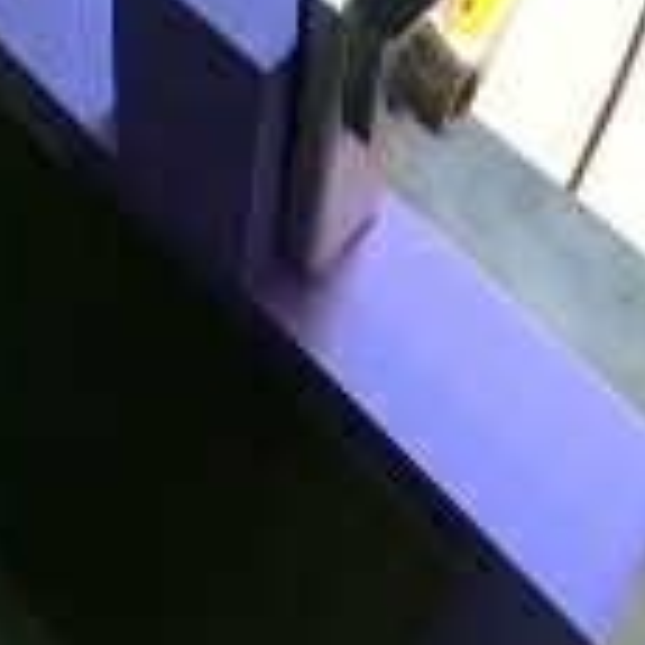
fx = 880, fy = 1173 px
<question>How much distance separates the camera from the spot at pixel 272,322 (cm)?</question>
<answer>13.7 cm.</answer>
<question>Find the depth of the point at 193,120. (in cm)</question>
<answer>12.8 cm.</answer>
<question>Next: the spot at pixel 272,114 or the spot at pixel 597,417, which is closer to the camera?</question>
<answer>The spot at pixel 272,114.</answer>
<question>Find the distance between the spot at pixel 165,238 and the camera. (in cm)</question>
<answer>14.2 cm.</answer>
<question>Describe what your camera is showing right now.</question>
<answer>A blurry close-up shows a purple angular structure with an upright block, a metallic bar with a cylindrical fitting beside it, and a large dark area at the lower left.</answer>
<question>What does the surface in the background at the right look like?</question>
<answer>It is a mottled grey surface, with a bright white area above it.</answer>
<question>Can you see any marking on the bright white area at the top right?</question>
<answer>Yes, a thin dark line runs diagonally across it.</answer>
